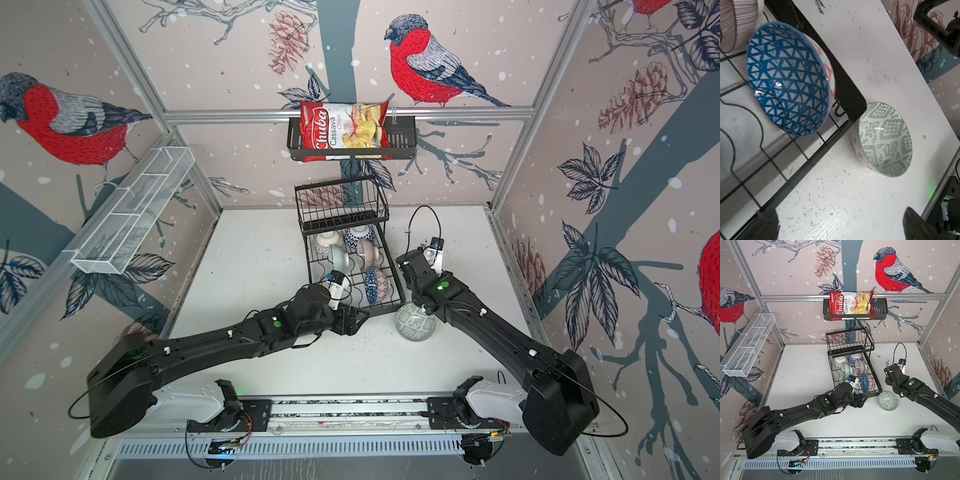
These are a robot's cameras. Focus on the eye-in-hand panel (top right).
In the eye-in-hand camera, the up/down gap between the gripper's aim and the blue-triangle bowl at (787, 79) is 0.044 m up.
Counting only the direction the gripper points, the blue-triangle bowl at (787, 79) is ahead of the jaw tips by 0.164 m.
Lining my fingers up with the blue-triangle bowl at (787, 79) takes a sideways move of 0.072 m to the left.
